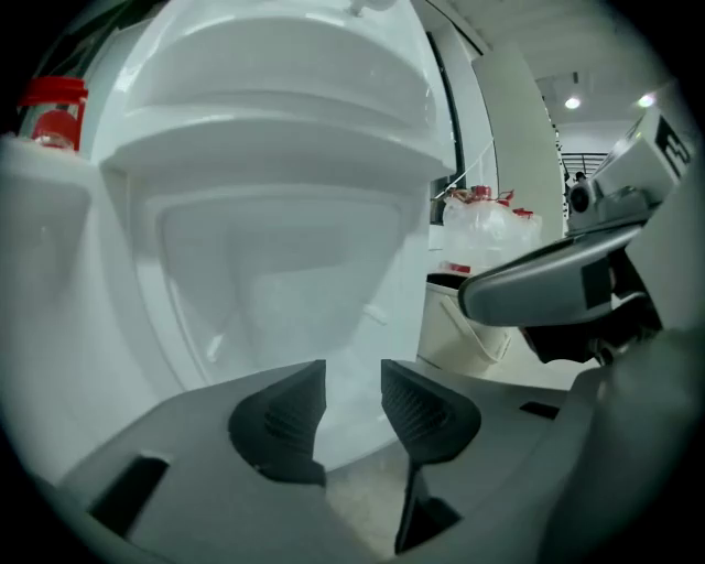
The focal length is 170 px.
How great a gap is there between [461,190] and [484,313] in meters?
0.62

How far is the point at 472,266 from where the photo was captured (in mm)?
443

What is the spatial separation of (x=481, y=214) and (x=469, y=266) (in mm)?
170

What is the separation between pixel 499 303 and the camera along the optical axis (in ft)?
0.22

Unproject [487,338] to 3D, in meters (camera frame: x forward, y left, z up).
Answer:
(0.277, -0.274, -0.120)

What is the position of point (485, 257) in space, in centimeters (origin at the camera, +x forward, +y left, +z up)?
(41.5, -38.9, 6.9)

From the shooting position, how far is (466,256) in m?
0.46

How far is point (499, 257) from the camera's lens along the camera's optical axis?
389mm

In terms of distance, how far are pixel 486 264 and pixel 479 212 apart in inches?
6.69

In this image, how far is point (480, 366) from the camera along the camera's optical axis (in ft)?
0.94

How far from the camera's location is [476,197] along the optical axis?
446mm

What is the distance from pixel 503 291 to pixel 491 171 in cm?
131.9

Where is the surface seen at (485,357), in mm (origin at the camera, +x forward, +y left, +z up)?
(275, -274, -161)

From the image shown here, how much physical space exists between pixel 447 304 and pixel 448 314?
2.3 centimetres

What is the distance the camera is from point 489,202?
0.41 metres

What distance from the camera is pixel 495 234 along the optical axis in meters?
0.40

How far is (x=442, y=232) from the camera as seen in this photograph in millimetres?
527

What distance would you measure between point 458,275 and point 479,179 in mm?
954
